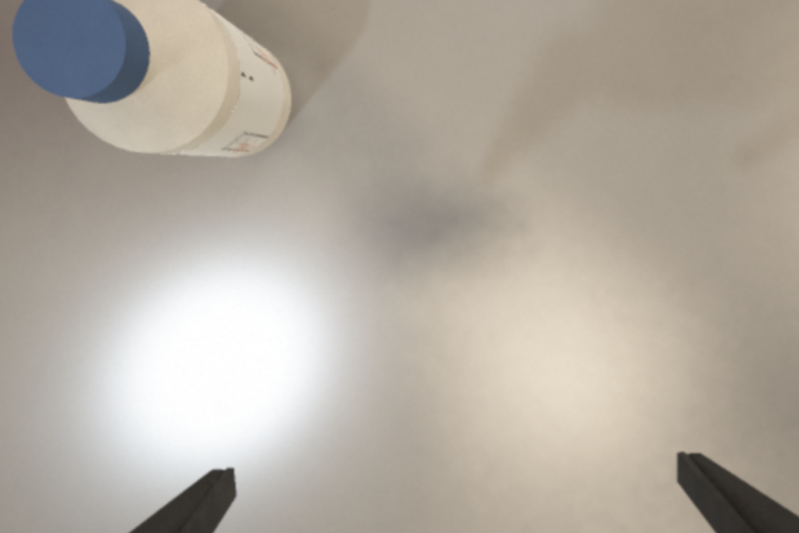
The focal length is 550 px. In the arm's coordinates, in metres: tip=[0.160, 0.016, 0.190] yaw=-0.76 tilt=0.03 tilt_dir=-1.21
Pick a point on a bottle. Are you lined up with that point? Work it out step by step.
Bottle: pixel (152, 68)
Spot straight below the gripper: (439, 306)
Offset right in the picture ≈ -0.084 m
Offset up in the picture ≈ 0.105 m
Picture right, in the arm's axes = (cos(yaw), sin(yaw)) = (cos(-0.76), sin(-0.76)) = (0.725, -0.689)
Picture up, in the arm's axes = (-sin(yaw), cos(yaw)) = (0.689, 0.725)
Move = offset right * picture right + offset up * picture up = -0.084 * (0.725, -0.689) + 0.105 * (0.689, 0.725) = (0.011, 0.134) m
Target = tip + move = (0.160, 0.016) + (0.011, 0.134) = (0.171, 0.150) m
Distance to move = sqrt(0.011^2 + 0.134^2) = 0.134 m
Lined up (within 0.02 m)? 0.134 >= 0.02, so no
